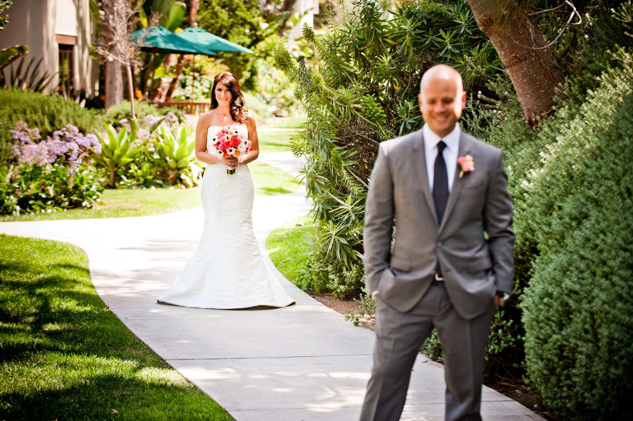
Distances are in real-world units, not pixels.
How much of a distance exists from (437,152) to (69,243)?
757cm

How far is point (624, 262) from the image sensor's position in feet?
10.5

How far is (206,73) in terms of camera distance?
2703 cm

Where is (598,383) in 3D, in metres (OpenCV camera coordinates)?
(1.46, 0.90, 3.25)

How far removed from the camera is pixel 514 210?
4406mm

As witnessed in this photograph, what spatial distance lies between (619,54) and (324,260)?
3.96 metres

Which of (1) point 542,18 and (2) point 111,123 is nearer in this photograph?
(1) point 542,18

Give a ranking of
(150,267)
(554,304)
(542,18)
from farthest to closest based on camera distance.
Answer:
1. (150,267)
2. (542,18)
3. (554,304)

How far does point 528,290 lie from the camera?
389 cm

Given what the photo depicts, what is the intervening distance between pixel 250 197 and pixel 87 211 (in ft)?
20.2

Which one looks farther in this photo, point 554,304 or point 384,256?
point 554,304

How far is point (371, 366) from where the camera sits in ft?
16.3

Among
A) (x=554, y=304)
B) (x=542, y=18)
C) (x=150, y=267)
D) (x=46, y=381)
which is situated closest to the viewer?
(x=554, y=304)

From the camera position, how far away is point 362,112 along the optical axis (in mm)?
6637

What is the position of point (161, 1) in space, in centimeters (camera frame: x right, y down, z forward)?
(-562, -755, 2262)

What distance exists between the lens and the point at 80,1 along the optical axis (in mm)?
19469

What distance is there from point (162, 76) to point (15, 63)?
7.24 meters

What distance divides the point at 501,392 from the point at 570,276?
136cm

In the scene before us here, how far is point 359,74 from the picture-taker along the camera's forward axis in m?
7.14

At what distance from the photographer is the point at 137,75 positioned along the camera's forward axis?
23.4 meters

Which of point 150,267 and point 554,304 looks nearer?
point 554,304

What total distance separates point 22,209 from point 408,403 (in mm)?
9645

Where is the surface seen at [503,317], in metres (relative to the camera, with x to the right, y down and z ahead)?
(1.39, 0.80, 4.64)
